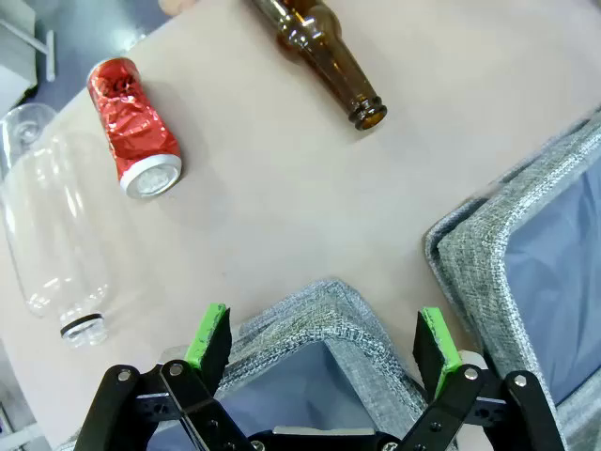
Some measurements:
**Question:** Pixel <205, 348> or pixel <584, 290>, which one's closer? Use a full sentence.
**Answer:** Pixel <584, 290> and pixel <205, 348> differ in depth, and the closer of them is pixel <205, 348>.

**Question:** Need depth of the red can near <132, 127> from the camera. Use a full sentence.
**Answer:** The scene depth at the red can near <132, 127> is 0.23 m.

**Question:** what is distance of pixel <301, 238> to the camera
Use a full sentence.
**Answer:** From the viewpoint of this photo, pixel <301, 238> is 0.25 m away.

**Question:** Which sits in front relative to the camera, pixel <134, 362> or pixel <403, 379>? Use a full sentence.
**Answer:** Of pixel <134, 362> and pixel <403, 379>, nearest the camera position is pixel <403, 379>.

